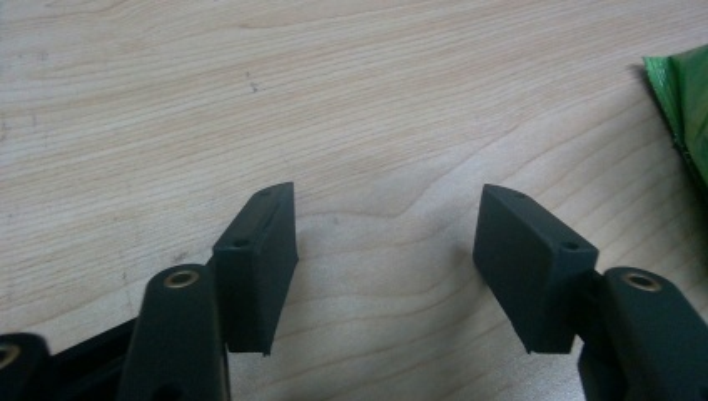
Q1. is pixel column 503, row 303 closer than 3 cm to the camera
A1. No.

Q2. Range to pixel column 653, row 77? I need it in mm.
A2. About 138 mm from the camera.

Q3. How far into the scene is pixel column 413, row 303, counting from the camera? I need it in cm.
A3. Estimated at 10 cm.

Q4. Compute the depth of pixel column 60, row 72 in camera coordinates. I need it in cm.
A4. About 14 cm from the camera.

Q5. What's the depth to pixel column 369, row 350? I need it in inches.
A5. Its depth is about 4 in.

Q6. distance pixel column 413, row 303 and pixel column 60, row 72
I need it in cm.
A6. I'd say 16 cm.

